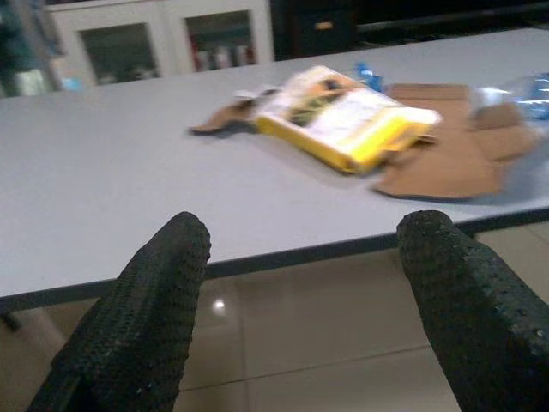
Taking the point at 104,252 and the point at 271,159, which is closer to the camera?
the point at 104,252

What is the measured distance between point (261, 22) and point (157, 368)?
4.272ft

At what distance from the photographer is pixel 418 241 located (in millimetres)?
89

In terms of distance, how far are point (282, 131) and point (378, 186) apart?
144 mm

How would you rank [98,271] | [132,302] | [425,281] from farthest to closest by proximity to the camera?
[98,271], [425,281], [132,302]

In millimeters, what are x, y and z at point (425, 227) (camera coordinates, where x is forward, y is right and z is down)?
(87, 37, 6)

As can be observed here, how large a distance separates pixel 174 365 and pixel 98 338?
0.74 inches

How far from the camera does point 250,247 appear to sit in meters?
0.281

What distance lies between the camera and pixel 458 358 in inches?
2.80

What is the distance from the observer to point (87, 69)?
119.3 centimetres

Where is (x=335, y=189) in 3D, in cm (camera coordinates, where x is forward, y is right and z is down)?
(34.1, 5.7, -1.6)

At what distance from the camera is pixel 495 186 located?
302 mm

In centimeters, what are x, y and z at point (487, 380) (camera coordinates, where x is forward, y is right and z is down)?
(6.3, 3.8, 3.2)

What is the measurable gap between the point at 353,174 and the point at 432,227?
0.915ft

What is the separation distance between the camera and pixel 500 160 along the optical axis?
331 mm

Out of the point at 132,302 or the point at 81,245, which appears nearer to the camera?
the point at 132,302

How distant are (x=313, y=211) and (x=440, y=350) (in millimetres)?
238

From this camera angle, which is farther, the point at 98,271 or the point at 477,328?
the point at 98,271

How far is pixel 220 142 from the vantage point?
1.541 feet

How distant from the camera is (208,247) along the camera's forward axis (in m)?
0.102

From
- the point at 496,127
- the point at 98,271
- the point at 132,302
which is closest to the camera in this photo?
the point at 132,302

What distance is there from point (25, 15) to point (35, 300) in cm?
130.5

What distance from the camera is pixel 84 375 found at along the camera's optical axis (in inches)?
2.10
